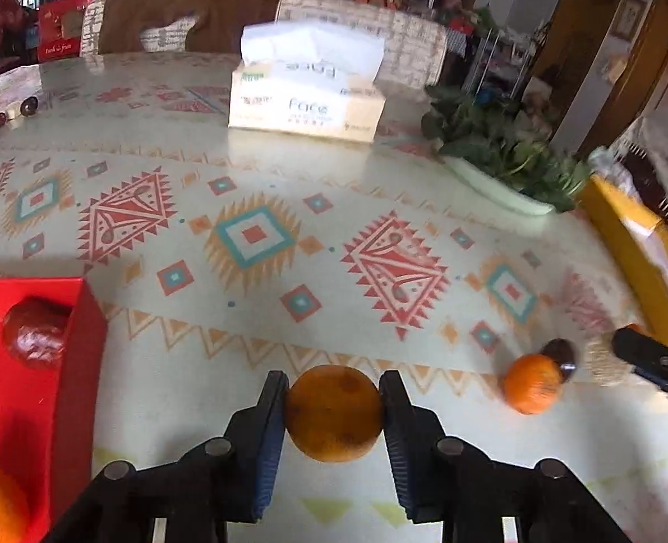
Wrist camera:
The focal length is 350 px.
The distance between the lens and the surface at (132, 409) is 12.5 centimeters.
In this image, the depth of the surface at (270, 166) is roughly 26.6 centimeters.
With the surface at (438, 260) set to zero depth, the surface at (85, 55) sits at 34.0 centimeters.
